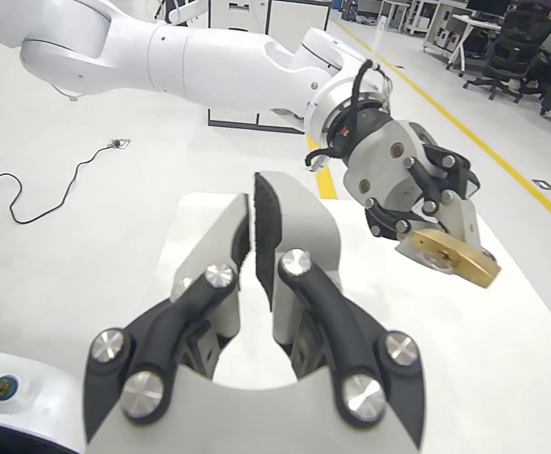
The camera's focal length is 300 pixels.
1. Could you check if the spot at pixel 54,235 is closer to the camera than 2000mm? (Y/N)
Y.
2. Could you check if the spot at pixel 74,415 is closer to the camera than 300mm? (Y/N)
N.
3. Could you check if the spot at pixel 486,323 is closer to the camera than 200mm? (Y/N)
N.
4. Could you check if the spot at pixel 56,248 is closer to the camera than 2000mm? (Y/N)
Y.
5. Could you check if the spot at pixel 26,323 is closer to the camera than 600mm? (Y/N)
N.
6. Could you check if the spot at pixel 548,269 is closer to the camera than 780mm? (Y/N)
N.
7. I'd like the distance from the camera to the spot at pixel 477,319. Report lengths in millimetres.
Roughly 457mm.
